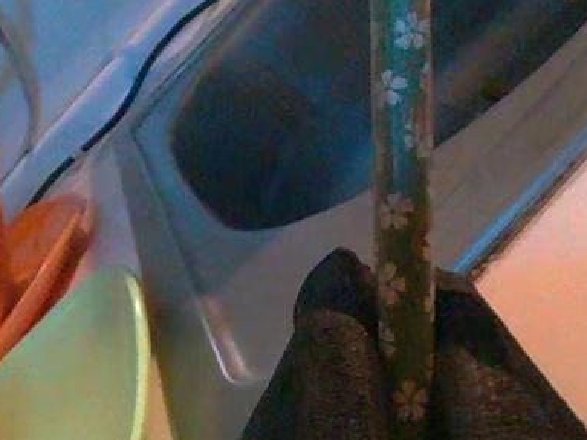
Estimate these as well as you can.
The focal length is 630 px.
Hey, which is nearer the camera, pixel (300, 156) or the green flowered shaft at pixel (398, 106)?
green flowered shaft at pixel (398, 106)
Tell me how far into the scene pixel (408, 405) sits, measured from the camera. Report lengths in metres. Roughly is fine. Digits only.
0.07
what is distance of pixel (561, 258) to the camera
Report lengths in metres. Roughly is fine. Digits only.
0.10
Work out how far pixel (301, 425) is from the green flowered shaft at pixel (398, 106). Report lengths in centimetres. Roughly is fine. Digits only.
4
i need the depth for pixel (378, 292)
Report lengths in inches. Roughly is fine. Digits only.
3
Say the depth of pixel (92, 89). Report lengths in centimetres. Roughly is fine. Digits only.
53
